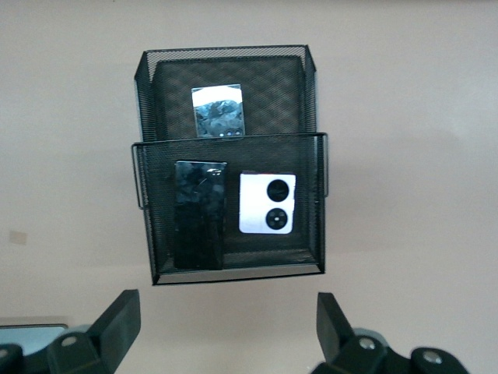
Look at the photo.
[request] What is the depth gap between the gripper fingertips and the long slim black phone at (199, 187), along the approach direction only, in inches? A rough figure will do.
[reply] 10 in ahead.
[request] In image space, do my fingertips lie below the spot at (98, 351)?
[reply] No.
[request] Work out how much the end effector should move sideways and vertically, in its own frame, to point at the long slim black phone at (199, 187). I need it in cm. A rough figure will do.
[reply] The gripper should go 6 cm to the left and 3 cm up.
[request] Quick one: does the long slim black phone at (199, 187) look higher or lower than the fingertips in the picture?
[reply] In the picture, the long slim black phone at (199, 187) appears higher than the fingertips.
